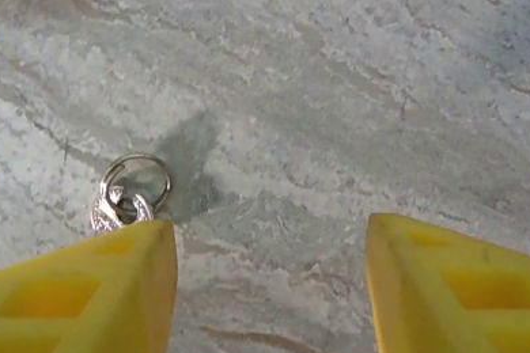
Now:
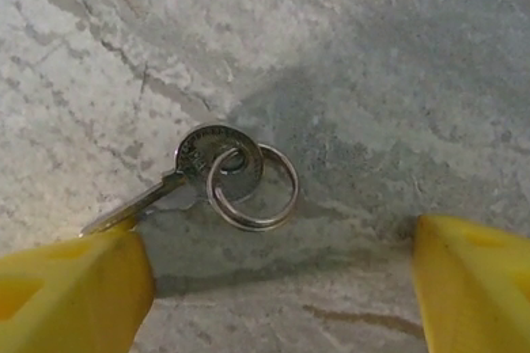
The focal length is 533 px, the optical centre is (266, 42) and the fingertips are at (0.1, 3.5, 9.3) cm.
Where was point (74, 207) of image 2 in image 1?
[18, 250]
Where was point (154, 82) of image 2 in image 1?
[73, 151]
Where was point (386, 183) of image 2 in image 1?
[257, 224]
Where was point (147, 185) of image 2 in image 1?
[72, 231]
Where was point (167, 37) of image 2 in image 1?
[82, 117]
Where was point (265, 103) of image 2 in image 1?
[157, 164]
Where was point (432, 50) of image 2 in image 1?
[283, 117]
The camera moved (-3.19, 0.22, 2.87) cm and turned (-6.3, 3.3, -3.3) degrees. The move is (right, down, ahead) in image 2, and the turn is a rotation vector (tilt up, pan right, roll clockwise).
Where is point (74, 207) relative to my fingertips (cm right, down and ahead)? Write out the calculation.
Match in image 1: (18, 250)
Lens distortion: small
With the camera's turn undone = (18, 250) rotated by (6.3, -3.3, 3.3) degrees = (-21, 175)
Disparity in x = -21 - 74 = -95 px
Pixels from centre = -21 - 266 = -287 px
Depth = (focal length * move right - pixels from centre * move ahead) / disparity = (533 * (-3.19) - (-287) * 2.87) / (-95) = (-1700.27 - (-823.69)) / (-95) = -876.58 / (-95) = 9.2 cm
Right of the camera = (x - centre x) * depth / focal length = (74 - 266) * 9.2 / 533 = -3.3 cm
Down from the camera = (y - centre y) * depth / focal length = (207 - 42) * 9.2 / 533 = 2.8 cm
Offset = (right, down, depth) - fingertips = (-3.3, 2.8, 9.2) - (0.1, 3.5, 9.3) = (-3.4, -0.7, -0.1) cm
Is that point where the fingertips would close? maybe
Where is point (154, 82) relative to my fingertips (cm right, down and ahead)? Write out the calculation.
Match in image 1: (73, 151)
Lens distortion: small
With the camera's turn undone = (73, 151) rotated by (6.3, -3.3, 3.3) degrees = (36, 81)
Disparity in x = 36 - 154 = -118 px
Pixels from centre = 36 - 266 = -230 px
Depth = (focal length * move right - pixels from centre * move ahead) / disparity = (533 * (-3.19) - (-230) * 2.87) / (-118) = (-1700.27 - (-660.1)) / (-118) = -1040.17 / (-118) = 8.8 cm
Right of the camera = (x - centre x) * depth / focal length = (154 - 266) * 8.8 / 533 = -1.8 cm
Down from the camera = (y - centre y) * depth / focal length = (82 - 42) * 8.8 / 533 = 0.7 cm
Offset = (right, down, depth) - fingertips = (-1.8, 0.7, 8.8) - (0.1, 3.5, 9.3) = (-1.9, -2.8, -0.5) cm
Is that point where the fingertips would close? no
